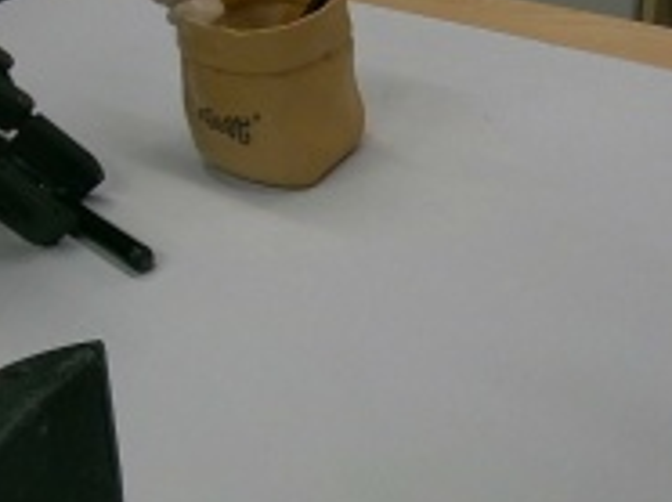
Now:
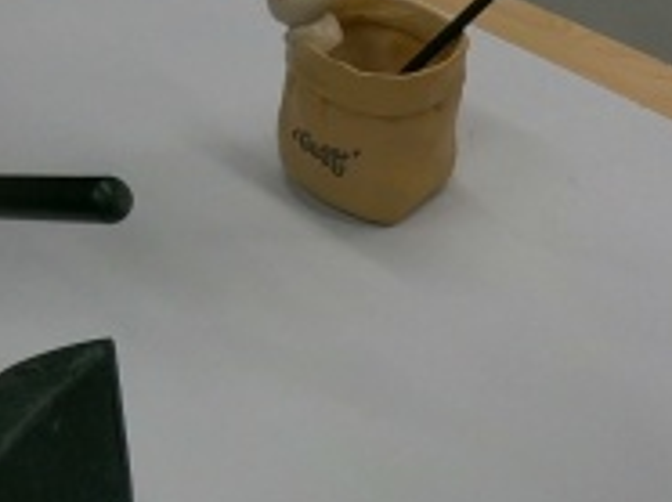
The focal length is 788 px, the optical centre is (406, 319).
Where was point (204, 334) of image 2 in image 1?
[130, 311]
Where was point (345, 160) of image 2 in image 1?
[248, 127]
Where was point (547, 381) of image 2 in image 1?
[473, 294]
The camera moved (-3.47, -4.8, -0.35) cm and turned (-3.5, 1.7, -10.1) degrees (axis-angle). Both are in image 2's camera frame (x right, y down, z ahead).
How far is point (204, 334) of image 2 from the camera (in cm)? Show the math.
Match in image 1: (130, 311)
Lens distortion: small
Corrected for the turn = (130, 311) rotated by (3.5, -1.7, 10.1) degrees = (112, 211)
Parallax in y = 211 - 334 = -123 px
Pixels from centre = 211 - 319 = -108 px
Depth = (focal length * move down - pixels from centre * move ahead) / parallax = (788 * (-4.8) - (-108) * (-0.35)) / (-123) = (-3782.4 - 37.8) / (-123) = -3820.2 / (-123) = 31.1 cm
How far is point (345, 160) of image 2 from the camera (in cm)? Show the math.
Match in image 1: (248, 127)
Lens distortion: small
Corrected for the turn = (248, 127) rotated by (3.5, -1.7, 10.1) degrees = (262, 46)
Parallax in y = 46 - 160 = -114 px
Pixels from centre = 46 - 319 = -273 px
Depth = (focal length * move down - pixels from centre * move ahead) / parallax = (788 * (-4.8) - (-273) * (-0.35)) / (-114) = (-3782.4 - 95.55) / (-114) = -3877.95 / (-114) = 34.0 cm
